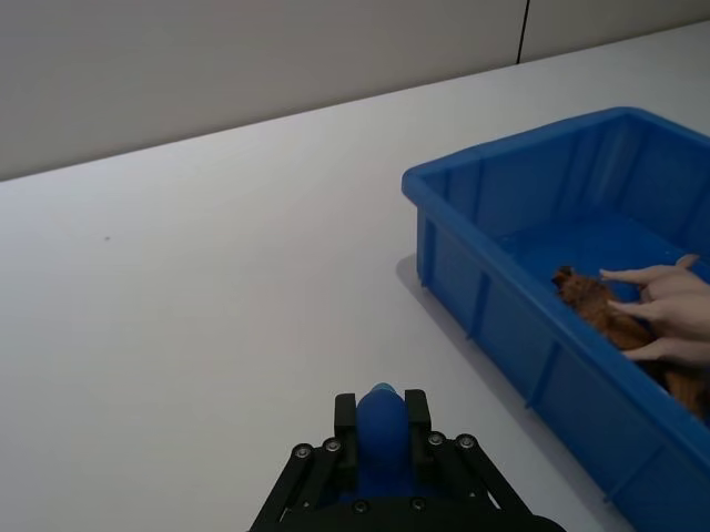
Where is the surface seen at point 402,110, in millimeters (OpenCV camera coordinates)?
(46, -152, 446)

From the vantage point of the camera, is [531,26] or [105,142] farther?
[531,26]

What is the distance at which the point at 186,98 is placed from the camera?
39.4cm

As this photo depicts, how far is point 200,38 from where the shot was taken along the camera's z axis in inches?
14.66

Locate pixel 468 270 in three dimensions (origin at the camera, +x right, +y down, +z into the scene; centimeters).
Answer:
(5.3, 0.5, 20.6)

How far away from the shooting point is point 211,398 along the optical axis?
0.683 feet

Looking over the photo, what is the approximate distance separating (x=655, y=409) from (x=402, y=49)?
0.437 m

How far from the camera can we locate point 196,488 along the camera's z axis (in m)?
0.178

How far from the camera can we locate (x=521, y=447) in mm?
191

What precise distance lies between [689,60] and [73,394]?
72.0 centimetres

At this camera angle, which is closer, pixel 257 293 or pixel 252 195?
pixel 257 293

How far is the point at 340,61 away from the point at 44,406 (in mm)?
384

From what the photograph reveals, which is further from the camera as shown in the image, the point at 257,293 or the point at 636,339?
the point at 257,293

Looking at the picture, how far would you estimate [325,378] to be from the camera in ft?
0.719

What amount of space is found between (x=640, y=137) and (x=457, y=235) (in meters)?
0.167

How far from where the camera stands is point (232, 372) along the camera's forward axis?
0.718ft

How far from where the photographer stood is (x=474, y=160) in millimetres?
236

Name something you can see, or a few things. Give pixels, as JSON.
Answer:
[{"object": "blue doll", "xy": [379, 413]}]
